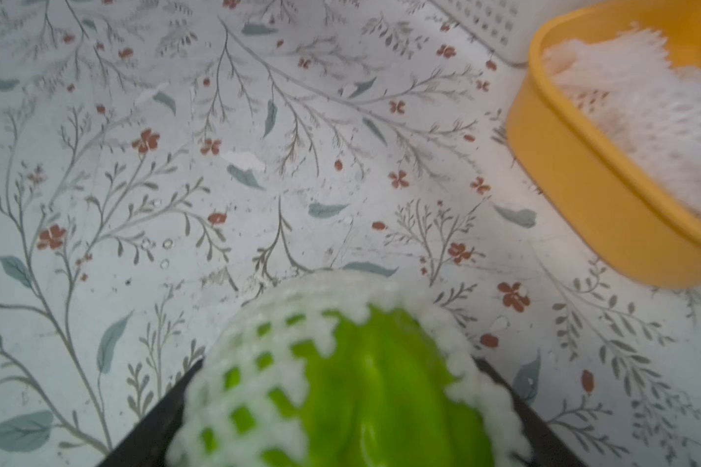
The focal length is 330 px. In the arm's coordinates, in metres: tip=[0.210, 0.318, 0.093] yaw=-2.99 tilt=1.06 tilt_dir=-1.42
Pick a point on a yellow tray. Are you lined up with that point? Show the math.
Yellow tray: at (637, 228)
Going straight down, the gripper lands at: (341, 402)
Offset right in the picture ≈ 0.144 m
Offset up in the picture ≈ 0.067 m
Picture right, in the arm's axes = (cos(yaw), sin(yaw)) = (cos(-2.99), sin(-2.99)) = (-0.989, -0.151)
Picture up, in the arm's axes = (-sin(yaw), cos(yaw)) = (0.151, -0.989)
Move = offset right × picture right + offset up × picture up = 0.144 × (-0.989, -0.151) + 0.067 × (0.151, -0.989) = (-0.132, -0.088) m
New position = tip + move = (0.210, 0.318) + (-0.132, -0.088) = (0.078, 0.230) m
Distance to move = √((-0.132)² + (-0.088)²) = 0.159 m
Lined up (within 0.02 m)? 0.159 ≥ 0.02, so no
